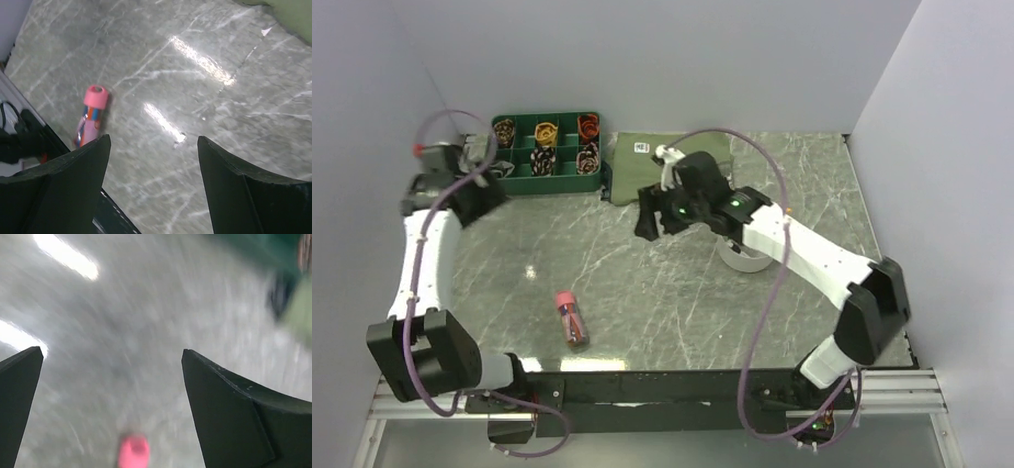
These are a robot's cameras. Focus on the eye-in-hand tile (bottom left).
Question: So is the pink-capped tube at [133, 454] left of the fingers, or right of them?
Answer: right

